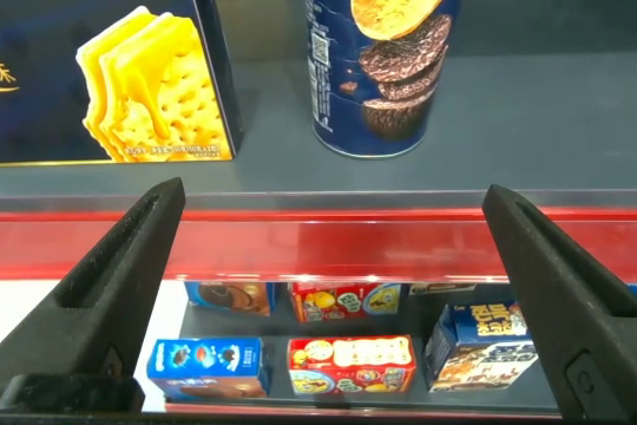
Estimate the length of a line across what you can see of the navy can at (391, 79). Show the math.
Physical size: about 6.0 cm
Edge pixels: (310, 79), (438, 79)
Size in the image = 438 - 310 = 128 px
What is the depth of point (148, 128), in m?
0.19
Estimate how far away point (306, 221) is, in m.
0.19
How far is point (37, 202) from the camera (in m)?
0.20
